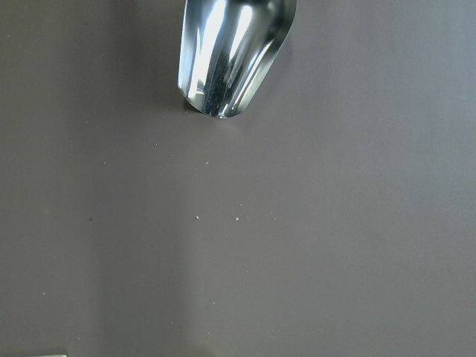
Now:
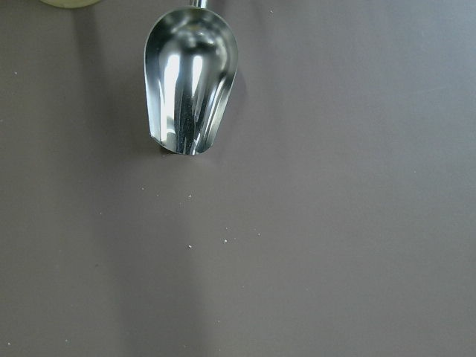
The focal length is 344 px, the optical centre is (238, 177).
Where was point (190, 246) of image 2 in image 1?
[197, 217]
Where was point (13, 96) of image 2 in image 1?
[27, 11]
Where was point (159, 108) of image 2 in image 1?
[193, 57]
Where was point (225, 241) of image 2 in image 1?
[237, 219]
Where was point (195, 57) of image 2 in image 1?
[244, 8]
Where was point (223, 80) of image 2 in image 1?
[270, 41]
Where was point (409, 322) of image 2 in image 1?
[412, 339]
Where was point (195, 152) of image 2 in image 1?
[222, 116]
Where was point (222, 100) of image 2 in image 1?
[264, 64]
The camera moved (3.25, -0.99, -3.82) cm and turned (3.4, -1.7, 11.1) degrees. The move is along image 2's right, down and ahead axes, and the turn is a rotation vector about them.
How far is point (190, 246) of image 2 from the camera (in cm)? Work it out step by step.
Same point in image 1: (197, 217)
Lens distortion: small
Corrected for the turn = (197, 217) rotated by (-3.4, 1.7, -11.1) degrees = (217, 244)
Shift in x = 217 - 190 = 27 px
Pixels from centre = 217 - 238 = -21 px
Depth = (focal length * move right - pixels from centre * move ahead) / shift = (344 * 3.25 - (-21) * (-3.82)) / 27 = (1118 - 80.22) / 27 = 1037.78 / 27 = 38.4 cm
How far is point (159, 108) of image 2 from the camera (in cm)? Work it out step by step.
Same point in image 1: (193, 57)
Lens distortion: small
Corrected for the turn = (193, 57) rotated by (-3.4, 1.7, -11.1) degrees = (184, 89)
Shift in x = 184 - 159 = 25 px
Pixels from centre = 184 - 238 = -54 px
Depth = (focal length * move right - pixels from centre * move ahead) / shift = (344 * 3.25 - (-54) * (-3.82)) / 25 = (1118 - 206.28) / 25 = 911.72 / 25 = 36.5 cm
